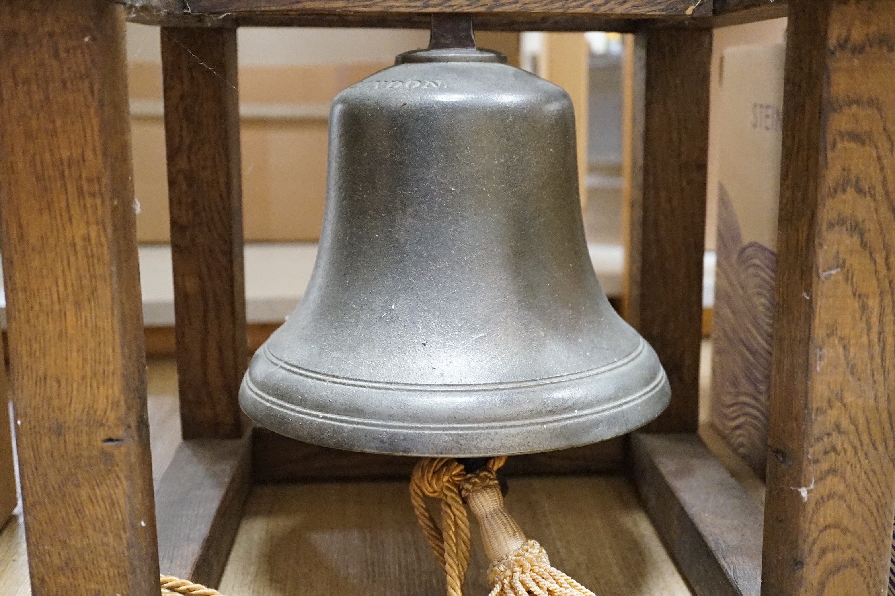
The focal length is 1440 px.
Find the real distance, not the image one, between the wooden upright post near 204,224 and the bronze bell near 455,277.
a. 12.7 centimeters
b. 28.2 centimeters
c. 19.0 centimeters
b

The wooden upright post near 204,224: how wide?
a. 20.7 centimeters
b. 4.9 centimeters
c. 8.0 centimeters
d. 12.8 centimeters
b

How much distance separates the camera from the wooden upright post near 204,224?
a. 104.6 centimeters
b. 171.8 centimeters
a

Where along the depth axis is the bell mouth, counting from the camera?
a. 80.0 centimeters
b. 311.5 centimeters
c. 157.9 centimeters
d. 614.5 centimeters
a

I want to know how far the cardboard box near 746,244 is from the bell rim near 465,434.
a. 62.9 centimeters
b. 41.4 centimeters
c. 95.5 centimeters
b

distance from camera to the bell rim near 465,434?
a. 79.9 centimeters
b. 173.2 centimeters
a

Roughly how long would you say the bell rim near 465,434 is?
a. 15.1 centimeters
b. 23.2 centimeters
b

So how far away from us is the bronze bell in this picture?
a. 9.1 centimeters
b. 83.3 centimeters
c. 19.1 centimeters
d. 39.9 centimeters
b

